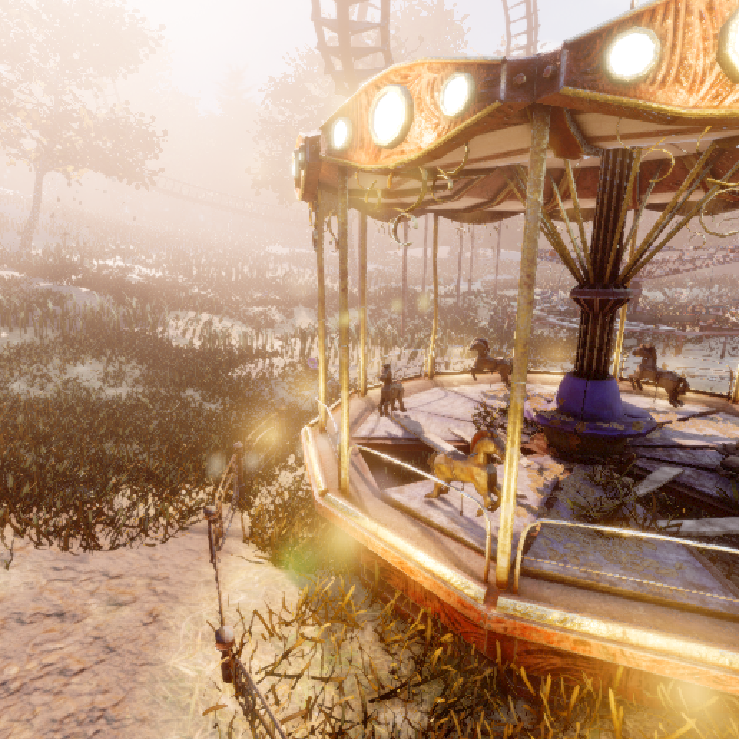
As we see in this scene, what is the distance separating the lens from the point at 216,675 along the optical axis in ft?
12.1

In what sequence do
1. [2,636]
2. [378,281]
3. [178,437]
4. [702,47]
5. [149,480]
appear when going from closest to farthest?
[702,47]
[2,636]
[149,480]
[178,437]
[378,281]

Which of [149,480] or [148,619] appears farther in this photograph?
[149,480]

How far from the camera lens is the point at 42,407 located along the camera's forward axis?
27.3ft

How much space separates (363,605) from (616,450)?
387 centimetres

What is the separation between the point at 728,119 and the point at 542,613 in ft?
10.4

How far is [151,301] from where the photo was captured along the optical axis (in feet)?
70.6

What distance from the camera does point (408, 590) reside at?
468 cm

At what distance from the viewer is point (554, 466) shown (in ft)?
19.7

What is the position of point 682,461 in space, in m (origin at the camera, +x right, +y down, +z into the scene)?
(4.02, 1.20, 6.27)

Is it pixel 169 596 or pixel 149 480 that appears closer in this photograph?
pixel 169 596

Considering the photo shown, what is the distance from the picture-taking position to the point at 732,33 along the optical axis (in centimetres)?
229

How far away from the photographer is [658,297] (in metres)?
36.5

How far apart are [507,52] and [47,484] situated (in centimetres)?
3866

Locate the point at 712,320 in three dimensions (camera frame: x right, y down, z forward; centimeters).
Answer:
(1655, -238, 2369)

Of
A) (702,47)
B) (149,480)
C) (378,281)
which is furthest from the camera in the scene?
(378,281)

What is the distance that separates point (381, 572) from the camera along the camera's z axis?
4962 mm

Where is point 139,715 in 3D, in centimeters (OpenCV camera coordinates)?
(-166, 249, 316)

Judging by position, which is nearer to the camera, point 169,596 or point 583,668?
point 583,668

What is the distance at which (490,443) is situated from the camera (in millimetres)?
4317

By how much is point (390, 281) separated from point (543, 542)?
4655 cm

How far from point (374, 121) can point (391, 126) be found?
0.70 feet

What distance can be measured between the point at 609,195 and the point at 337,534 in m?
5.43
